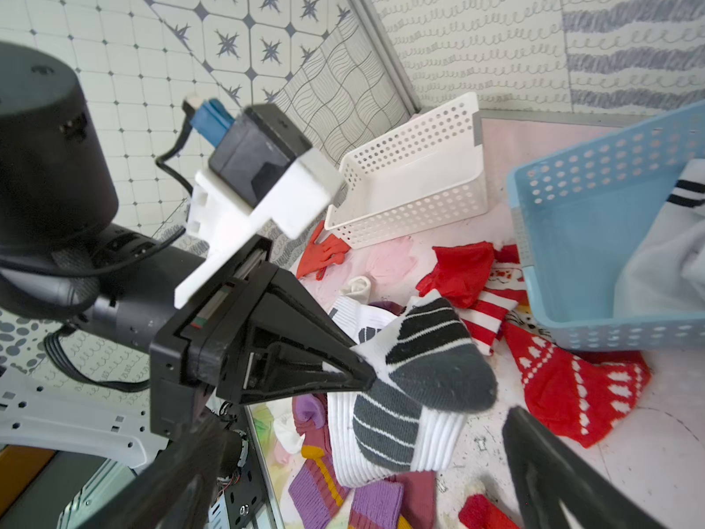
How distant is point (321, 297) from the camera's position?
60.3 cm

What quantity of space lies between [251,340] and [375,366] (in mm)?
70

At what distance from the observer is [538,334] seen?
339 mm

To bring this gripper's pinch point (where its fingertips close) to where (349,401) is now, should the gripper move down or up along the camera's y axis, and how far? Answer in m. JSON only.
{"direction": "down", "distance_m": 0.032}

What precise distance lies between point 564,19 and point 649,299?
361mm

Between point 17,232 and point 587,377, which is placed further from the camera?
point 587,377

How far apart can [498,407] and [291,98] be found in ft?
2.10

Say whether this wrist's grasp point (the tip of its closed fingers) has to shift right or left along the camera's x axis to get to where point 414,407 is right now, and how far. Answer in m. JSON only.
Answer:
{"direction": "right", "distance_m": 0.031}

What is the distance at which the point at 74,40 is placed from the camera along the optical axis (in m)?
0.45

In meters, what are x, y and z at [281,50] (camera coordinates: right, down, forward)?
(-0.142, -0.400, 0.590)

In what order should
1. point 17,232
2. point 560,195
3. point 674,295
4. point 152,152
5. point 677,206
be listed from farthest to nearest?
point 152,152 > point 560,195 > point 677,206 > point 674,295 > point 17,232

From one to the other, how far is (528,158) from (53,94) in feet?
1.79

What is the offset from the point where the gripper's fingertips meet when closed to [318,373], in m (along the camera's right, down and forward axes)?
(-0.023, 0.012, 0.084)

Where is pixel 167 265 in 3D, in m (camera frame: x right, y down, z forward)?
(-0.099, 0.000, 0.161)

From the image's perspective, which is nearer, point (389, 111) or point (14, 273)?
point (14, 273)

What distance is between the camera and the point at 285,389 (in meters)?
0.18

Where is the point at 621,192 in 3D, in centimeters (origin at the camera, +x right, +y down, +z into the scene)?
(33.5, -8.4, 35.9)

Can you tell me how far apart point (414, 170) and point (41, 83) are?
57.9cm

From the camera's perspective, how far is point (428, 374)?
150 millimetres

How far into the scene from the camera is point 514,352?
33.7 centimetres

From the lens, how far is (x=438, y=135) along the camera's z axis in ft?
1.91

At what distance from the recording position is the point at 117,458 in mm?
384

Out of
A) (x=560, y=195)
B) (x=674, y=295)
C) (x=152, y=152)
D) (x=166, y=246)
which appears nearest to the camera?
(x=166, y=246)

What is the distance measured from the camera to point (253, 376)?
0.17 metres

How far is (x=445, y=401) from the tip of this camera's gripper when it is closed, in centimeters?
6.8

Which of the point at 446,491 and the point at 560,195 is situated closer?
the point at 446,491

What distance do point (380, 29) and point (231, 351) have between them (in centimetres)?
74.4
